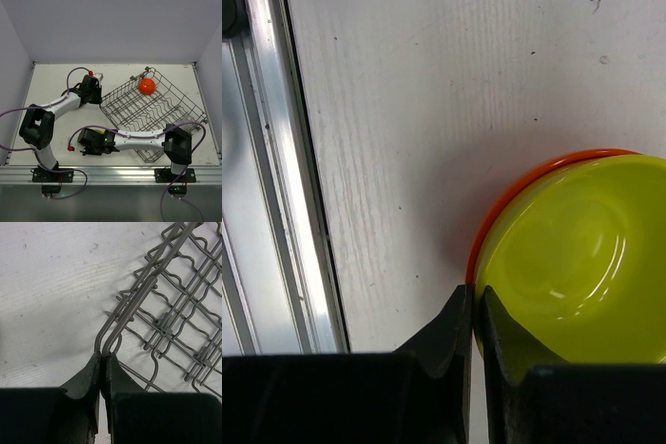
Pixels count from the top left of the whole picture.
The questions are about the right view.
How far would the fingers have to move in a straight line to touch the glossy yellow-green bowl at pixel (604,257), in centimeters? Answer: 8.1 centimetres
